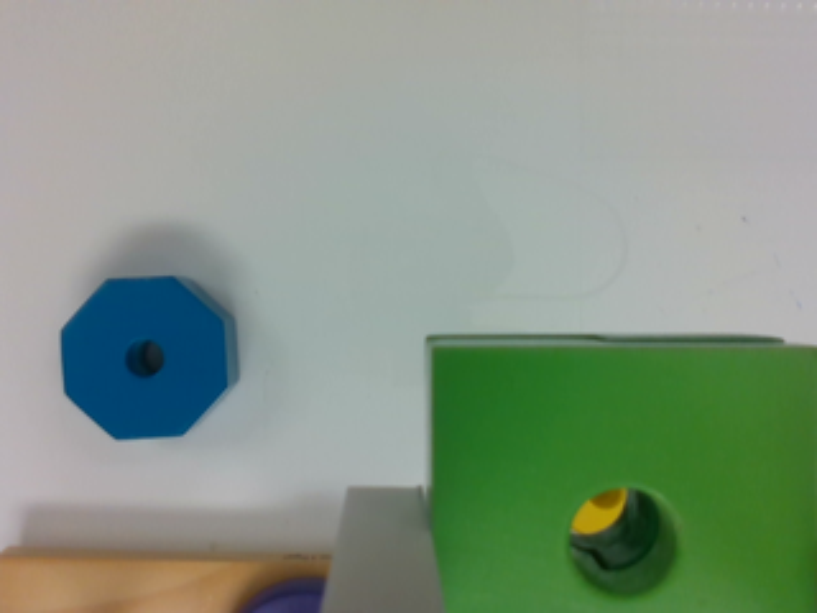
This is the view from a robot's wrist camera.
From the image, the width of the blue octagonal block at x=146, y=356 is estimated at 7.1 centimetres.
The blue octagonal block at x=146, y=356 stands 2.8 centimetres high.
